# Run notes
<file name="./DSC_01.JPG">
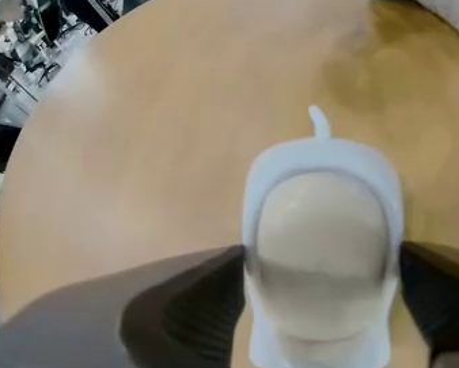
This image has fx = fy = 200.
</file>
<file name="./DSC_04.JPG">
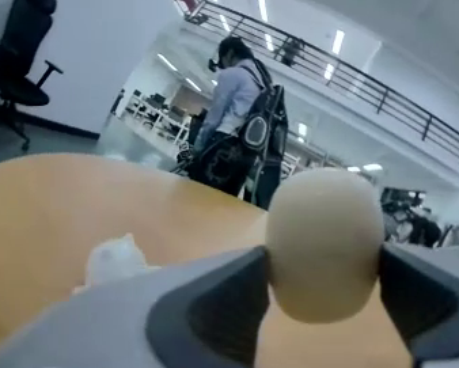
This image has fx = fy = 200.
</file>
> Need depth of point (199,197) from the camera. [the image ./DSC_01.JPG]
162 millimeters
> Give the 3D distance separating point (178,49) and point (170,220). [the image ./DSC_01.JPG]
217 millimeters
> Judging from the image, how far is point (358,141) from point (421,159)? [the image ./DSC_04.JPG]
1324 millimeters
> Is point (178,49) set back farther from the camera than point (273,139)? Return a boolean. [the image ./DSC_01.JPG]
True
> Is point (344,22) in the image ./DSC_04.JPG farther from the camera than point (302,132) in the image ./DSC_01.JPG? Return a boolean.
True
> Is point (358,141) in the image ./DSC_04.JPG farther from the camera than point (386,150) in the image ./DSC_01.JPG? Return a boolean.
True
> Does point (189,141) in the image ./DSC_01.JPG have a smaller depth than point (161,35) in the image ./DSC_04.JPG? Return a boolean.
True
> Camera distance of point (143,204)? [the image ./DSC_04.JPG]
452 millimeters
